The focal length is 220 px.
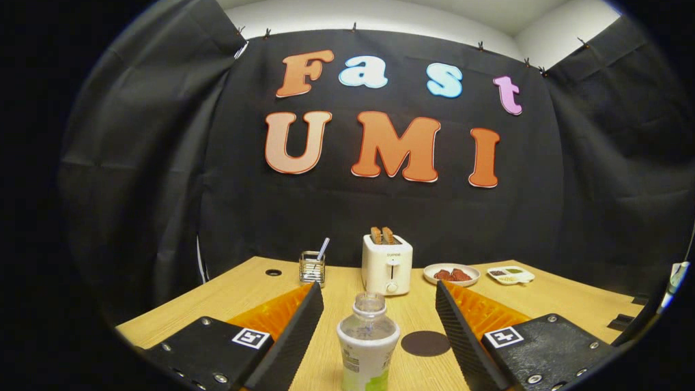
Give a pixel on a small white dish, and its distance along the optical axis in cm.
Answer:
(511, 274), 53.5 cm

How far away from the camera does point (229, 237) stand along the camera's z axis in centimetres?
82.9

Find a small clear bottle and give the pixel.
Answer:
(368,350)

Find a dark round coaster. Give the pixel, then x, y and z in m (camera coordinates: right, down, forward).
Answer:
(426, 342), at (0.120, 0.290, 0.282)

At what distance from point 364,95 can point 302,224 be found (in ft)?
2.127

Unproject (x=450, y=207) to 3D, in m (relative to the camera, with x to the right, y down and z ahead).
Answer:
(0.400, 0.054, 0.805)

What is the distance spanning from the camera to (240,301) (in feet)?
1.347

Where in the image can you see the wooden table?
(556, 302)

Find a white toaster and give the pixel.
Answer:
(386, 265)

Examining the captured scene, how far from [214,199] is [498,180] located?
1221mm

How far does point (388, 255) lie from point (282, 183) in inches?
20.93

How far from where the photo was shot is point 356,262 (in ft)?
2.670

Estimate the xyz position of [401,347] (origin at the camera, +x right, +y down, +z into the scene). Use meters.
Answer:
(0.075, 0.288, 0.277)

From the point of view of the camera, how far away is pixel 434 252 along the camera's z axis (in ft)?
2.624

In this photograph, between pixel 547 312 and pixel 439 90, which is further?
pixel 439 90

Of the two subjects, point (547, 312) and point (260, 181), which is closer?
point (547, 312)

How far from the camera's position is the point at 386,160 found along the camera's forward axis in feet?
2.662

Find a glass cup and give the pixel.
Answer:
(311,269)

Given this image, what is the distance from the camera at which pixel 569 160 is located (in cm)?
78.2

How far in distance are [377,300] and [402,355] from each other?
0.596ft

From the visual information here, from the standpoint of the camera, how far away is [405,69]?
86.8cm

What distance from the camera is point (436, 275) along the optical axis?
1.971 feet

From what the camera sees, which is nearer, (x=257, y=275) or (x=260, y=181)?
(x=257, y=275)
